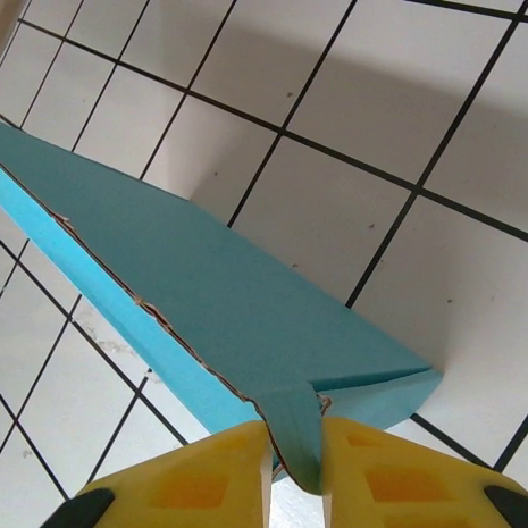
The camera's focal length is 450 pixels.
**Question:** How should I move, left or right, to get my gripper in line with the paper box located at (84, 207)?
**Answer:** left

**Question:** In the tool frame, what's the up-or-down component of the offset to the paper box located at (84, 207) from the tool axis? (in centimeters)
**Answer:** up by 2.5 cm

